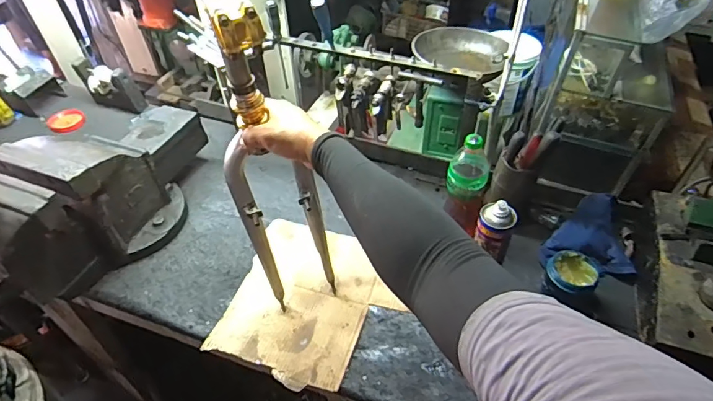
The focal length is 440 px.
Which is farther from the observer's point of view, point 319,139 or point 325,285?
point 325,285

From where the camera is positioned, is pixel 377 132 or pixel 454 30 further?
pixel 454 30

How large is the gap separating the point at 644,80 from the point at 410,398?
2.859 ft

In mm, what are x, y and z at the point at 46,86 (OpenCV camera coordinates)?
(-933, -343, 1369)

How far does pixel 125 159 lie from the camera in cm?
89.4

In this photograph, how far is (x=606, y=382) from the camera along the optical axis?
0.780ft

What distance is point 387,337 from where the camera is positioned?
0.847m

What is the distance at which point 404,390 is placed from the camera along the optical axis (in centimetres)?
77.1

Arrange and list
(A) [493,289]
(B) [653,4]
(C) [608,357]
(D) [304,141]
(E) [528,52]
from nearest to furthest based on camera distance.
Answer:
(C) [608,357] → (A) [493,289] → (D) [304,141] → (B) [653,4] → (E) [528,52]

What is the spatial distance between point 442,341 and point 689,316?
1.977 feet

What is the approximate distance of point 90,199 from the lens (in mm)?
844

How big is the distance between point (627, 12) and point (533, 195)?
1.396ft

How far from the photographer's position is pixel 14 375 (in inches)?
30.38

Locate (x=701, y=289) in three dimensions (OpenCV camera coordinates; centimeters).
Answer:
(60.7, 15.6, 75.0)

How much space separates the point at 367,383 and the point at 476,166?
1.514ft

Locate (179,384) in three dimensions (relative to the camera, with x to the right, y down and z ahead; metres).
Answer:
(-0.590, 0.615, 1.491)

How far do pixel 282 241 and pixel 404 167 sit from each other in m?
0.371

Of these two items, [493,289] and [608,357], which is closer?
[608,357]

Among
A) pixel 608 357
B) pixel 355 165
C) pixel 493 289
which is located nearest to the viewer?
pixel 608 357

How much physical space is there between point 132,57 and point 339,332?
1.582m

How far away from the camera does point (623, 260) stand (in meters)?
0.884

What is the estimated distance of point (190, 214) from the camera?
1074 mm

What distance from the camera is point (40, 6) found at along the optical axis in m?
1.418
